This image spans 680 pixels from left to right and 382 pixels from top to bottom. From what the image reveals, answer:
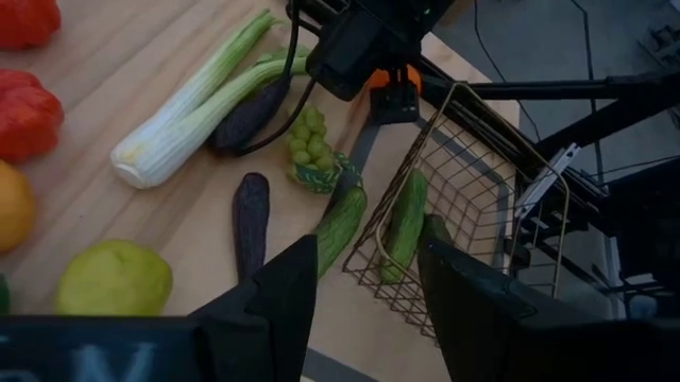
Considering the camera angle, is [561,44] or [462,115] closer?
[462,115]

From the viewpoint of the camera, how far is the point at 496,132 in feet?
2.096

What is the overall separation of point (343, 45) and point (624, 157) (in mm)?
3639

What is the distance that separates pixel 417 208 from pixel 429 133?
0.109m

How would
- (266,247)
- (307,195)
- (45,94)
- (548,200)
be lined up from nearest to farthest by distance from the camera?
(45,94)
(266,247)
(307,195)
(548,200)

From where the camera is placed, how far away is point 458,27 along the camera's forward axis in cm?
251.1

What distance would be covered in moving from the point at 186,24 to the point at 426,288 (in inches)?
18.18

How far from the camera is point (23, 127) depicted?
0.875 ft

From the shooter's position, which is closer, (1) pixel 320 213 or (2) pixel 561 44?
(1) pixel 320 213

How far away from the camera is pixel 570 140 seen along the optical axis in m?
0.578

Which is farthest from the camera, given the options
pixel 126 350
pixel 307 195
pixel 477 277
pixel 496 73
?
pixel 496 73

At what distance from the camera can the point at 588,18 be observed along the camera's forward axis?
3.884 metres

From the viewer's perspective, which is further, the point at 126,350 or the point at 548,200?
the point at 548,200

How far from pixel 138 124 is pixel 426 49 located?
522mm

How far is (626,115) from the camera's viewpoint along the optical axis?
0.509 metres

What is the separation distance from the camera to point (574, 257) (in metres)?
2.134

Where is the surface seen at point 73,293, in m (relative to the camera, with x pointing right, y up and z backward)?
(-0.186, -0.069, -0.236)

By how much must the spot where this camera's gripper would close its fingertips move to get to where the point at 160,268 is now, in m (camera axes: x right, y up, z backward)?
(-0.154, -0.040, -0.162)

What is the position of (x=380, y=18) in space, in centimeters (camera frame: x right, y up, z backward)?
(3.3, 14.9, -28.9)

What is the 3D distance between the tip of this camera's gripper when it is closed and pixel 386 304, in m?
0.329

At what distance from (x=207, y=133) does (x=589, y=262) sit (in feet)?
8.433

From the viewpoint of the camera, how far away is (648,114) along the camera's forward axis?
0.494 m

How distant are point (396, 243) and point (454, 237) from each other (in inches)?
5.35

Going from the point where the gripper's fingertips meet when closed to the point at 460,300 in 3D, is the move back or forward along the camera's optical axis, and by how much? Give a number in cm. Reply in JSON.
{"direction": "back", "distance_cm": 3.2}

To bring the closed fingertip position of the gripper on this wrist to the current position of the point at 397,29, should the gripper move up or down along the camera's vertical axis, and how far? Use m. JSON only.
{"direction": "up", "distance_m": 0.161}

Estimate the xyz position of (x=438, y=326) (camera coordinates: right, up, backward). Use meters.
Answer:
(0.025, -0.035, -0.091)

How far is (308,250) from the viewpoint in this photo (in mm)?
92
